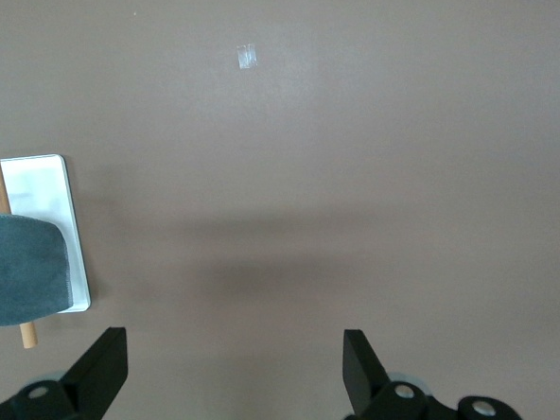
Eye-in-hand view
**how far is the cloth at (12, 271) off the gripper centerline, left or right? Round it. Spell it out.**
Twenty-nine centimetres left

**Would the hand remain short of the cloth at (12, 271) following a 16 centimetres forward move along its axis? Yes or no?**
Yes

